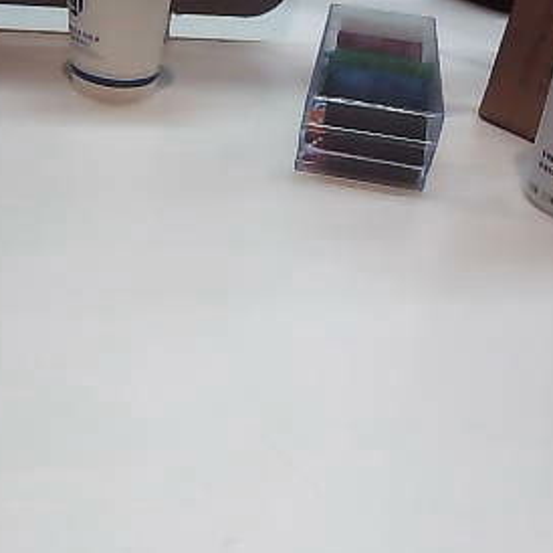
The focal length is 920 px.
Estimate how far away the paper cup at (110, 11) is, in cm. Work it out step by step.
True span ≈ 5.9 cm
Opposite edges: (69, 11), (168, 11)
Span in pixels = 168 − 69 = 99 px
Distance from the camera = focal length × true span / span in pixels = 920 × 5.9 / 99 = 54.8 cm
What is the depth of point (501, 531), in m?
0.301
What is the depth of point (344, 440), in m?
0.331
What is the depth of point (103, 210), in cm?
45.9
